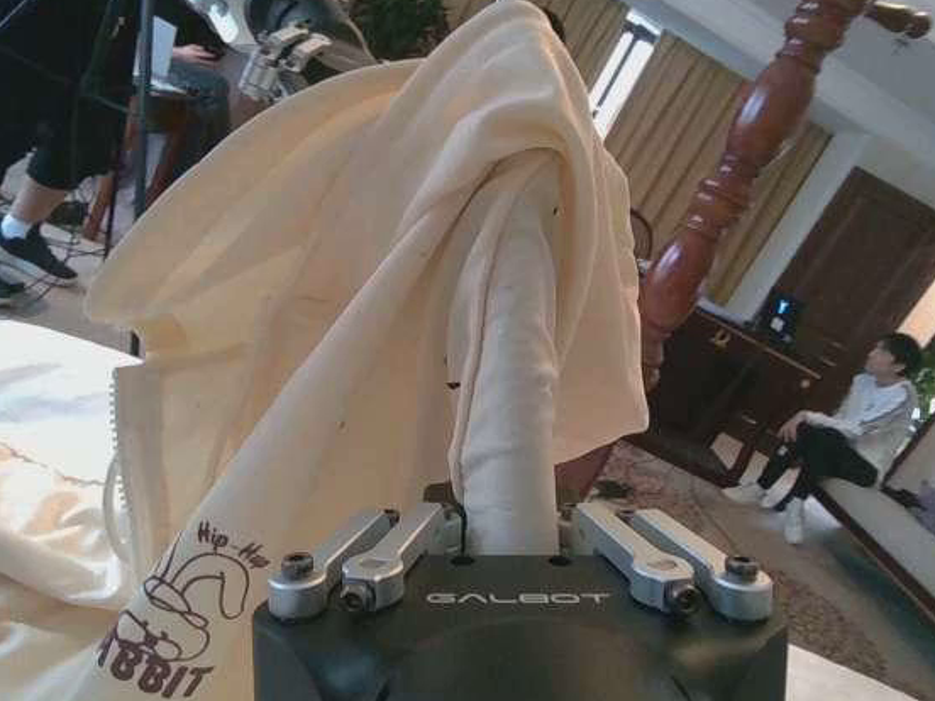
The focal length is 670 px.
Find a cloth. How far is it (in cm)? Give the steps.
Location: (822, 451)
Endpoints: (782, 505), (848, 443)
Size in the image = √((848 - 782)² + (505 - 443)²) = 91 px
Actual size ≈ 46.8 cm
Distance from the camera = focal length · actual size / size in the image = 670 · 46.8 / 91 = 344.6 cm
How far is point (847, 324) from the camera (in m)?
4.510
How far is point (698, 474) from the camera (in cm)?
353.5
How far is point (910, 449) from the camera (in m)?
3.927
